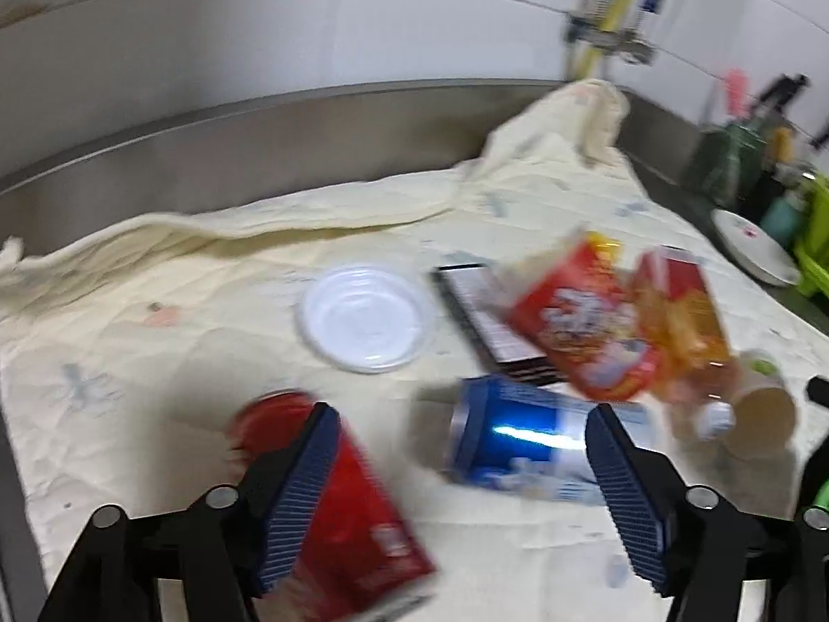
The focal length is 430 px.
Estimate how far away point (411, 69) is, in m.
0.39
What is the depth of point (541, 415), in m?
0.20
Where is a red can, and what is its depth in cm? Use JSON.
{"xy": [362, 569], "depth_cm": 13.4}
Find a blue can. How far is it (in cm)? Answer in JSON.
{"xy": [515, 436], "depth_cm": 20.0}
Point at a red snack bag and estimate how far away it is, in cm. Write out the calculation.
Pixel: (577, 312)
Opposite edges: (556, 367), (629, 297)
Size in the image = √((629 − 556)² + (367 − 297)²) = 101 px
Real size ≈ 6.8 cm
Depth = focal length × real size ÷ size in the image = 430 × 6.8 ÷ 101 = 29.0 cm
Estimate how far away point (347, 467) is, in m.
0.17
